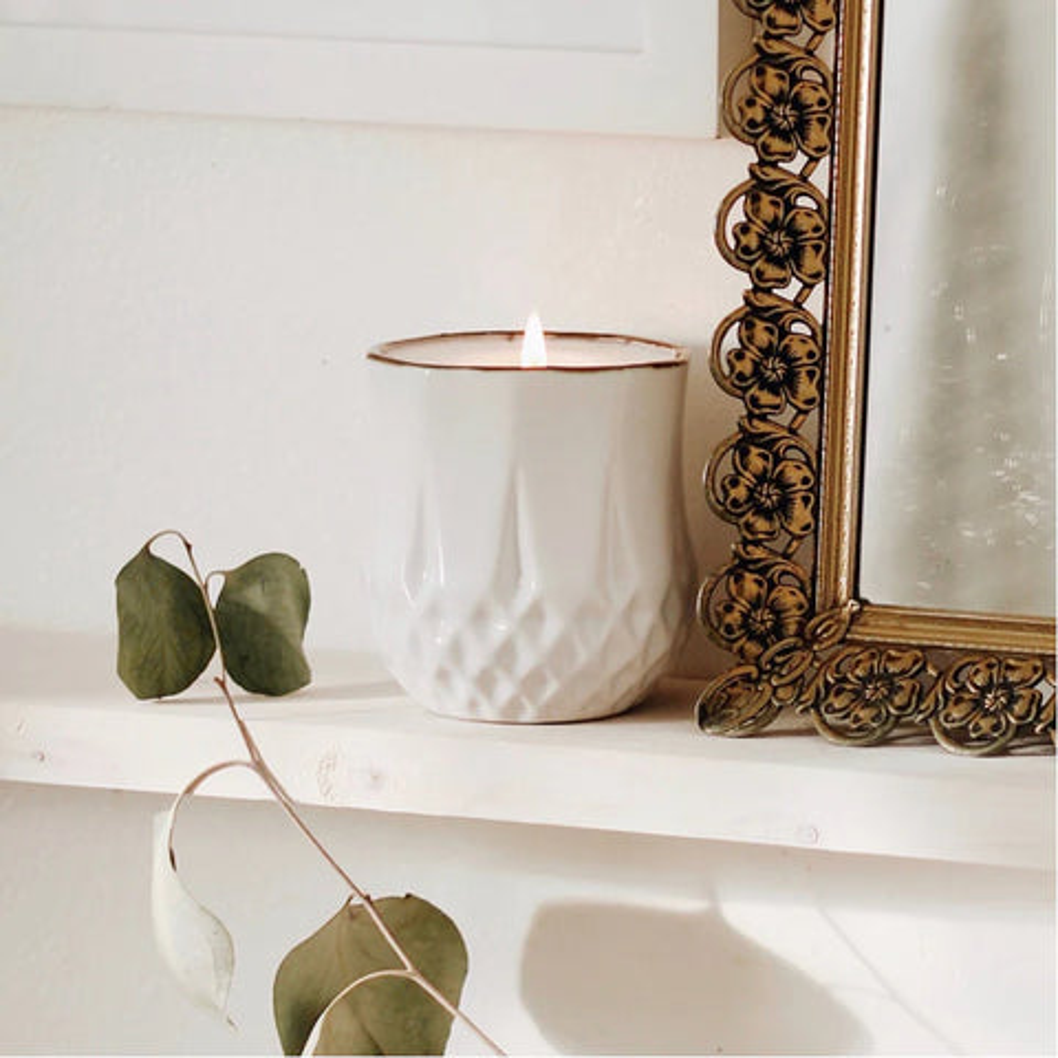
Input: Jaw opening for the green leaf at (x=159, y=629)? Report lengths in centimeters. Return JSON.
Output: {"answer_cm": 2.5}
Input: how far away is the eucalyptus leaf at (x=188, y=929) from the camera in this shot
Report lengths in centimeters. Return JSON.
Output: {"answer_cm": 70.5}
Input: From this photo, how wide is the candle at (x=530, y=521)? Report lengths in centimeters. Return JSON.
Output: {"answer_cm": 7.9}
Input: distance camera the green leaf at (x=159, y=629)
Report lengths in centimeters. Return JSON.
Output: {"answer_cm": 74.7}
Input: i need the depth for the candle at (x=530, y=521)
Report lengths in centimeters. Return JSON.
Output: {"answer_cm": 70.8}
